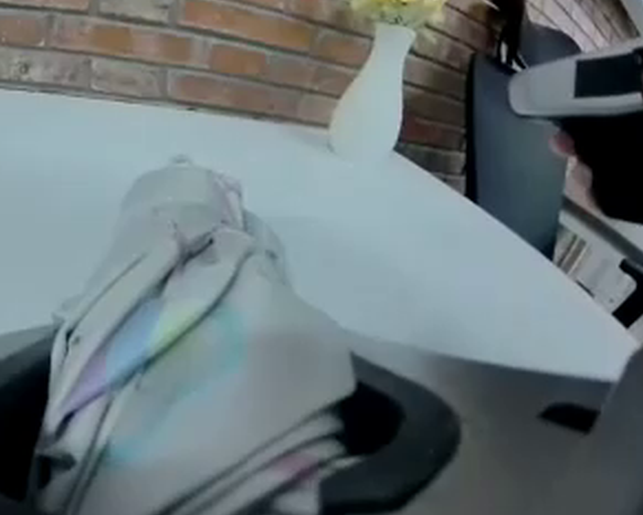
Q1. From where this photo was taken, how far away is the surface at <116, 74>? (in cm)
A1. 37.6 cm

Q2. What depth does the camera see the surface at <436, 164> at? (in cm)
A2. 84.8 cm

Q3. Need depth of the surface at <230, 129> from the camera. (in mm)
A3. 462 mm

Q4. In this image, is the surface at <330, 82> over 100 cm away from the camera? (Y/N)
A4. N

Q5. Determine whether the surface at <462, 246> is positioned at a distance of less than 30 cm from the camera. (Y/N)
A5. N

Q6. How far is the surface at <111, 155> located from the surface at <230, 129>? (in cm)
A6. 22.0 cm

